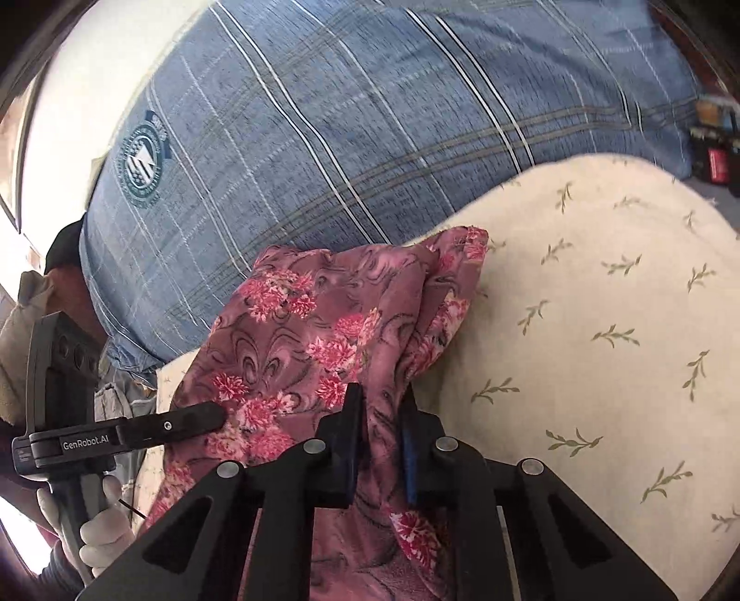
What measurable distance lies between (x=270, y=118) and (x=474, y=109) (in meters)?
0.184

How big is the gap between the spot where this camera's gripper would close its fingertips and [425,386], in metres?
0.047

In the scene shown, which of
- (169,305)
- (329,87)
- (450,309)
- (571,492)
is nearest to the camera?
(571,492)

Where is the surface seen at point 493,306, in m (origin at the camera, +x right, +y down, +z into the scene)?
(0.075, -0.004, 0.164)

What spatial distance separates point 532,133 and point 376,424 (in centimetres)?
23.0

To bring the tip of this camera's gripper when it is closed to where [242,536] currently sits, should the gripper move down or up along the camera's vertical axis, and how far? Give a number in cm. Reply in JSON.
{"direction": "down", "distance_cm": 2.3}

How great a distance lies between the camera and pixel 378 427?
0.311ft

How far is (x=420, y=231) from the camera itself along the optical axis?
23.9 cm

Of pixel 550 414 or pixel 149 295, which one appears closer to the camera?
pixel 550 414

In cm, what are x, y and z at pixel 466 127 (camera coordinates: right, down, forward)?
(7.4, -14.5, 17.9)

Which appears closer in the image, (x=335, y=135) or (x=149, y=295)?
(x=335, y=135)

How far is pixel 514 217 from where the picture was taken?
18.3cm

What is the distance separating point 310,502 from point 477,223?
21.2 cm

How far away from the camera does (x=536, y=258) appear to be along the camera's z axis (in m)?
0.159

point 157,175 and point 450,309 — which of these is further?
point 157,175

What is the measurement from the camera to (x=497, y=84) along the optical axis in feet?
0.493

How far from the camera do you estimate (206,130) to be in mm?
228

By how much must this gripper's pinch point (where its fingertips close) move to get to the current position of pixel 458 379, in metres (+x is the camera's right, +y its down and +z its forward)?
(0.048, 0.002, 0.025)

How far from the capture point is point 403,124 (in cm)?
19.0

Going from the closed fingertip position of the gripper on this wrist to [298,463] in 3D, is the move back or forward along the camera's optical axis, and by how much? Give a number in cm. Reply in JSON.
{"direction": "back", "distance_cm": 5.8}

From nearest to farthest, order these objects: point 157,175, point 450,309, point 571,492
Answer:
point 571,492 < point 450,309 < point 157,175

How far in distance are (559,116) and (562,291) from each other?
0.145 metres

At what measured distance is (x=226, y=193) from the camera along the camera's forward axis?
0.866 ft

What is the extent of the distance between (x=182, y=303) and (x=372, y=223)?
320 millimetres

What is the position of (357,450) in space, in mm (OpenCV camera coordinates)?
(-5, 44, 83)

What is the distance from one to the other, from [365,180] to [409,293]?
143 millimetres

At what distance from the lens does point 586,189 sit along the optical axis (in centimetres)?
14.5
